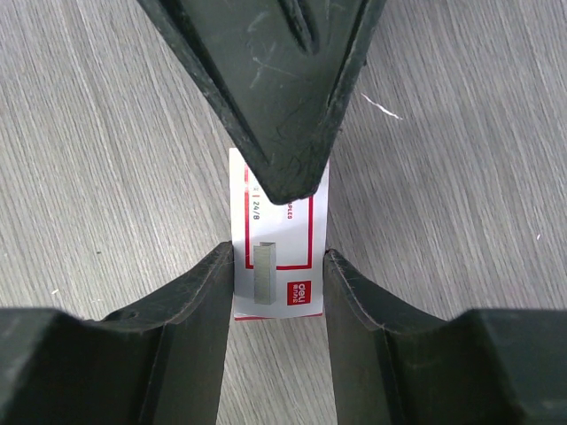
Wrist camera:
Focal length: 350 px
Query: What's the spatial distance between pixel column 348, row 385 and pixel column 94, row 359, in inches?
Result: Roughly 2.3 in.
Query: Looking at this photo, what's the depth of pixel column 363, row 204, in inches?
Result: Pixel column 363, row 204 sits about 7.4 in away.
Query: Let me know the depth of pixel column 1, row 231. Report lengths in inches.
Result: Somewhere near 7.3 in.
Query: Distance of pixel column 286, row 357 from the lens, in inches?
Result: 7.4 in from the camera.
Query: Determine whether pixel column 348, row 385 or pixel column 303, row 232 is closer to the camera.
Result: Pixel column 348, row 385, it seems.
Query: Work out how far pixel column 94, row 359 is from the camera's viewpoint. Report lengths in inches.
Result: Pixel column 94, row 359 sits about 1.7 in away.
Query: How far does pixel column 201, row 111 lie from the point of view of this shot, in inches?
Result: That's 7.4 in.
